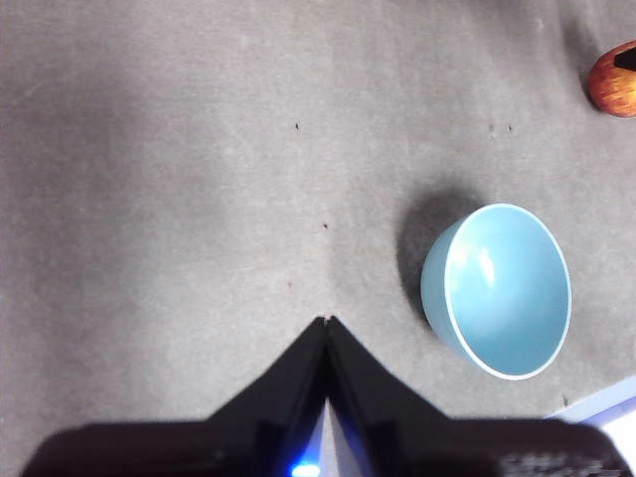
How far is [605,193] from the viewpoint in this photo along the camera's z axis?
47.1 cm

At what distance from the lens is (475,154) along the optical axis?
398mm

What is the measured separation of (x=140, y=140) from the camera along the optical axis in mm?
277

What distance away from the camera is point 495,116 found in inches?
16.36

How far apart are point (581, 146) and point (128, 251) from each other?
1.437 ft

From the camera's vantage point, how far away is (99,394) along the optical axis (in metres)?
0.248

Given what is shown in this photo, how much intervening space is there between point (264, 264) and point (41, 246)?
0.124 m

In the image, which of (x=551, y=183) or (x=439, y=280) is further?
(x=551, y=183)

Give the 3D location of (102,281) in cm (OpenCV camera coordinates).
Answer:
(-12.0, 2.4, 25.7)

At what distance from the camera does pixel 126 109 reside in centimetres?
27.6

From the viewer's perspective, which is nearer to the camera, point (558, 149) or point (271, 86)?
point (271, 86)

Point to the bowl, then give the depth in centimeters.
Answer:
(498, 289), 37.4 centimeters

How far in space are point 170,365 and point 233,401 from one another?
19.7cm

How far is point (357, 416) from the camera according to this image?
0.080 metres

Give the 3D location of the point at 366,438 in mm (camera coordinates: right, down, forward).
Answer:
(8, 31, 71)

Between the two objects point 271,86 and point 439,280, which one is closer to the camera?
point 439,280

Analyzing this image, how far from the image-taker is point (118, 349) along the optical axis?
0.839 feet

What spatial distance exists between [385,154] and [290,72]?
0.309 feet
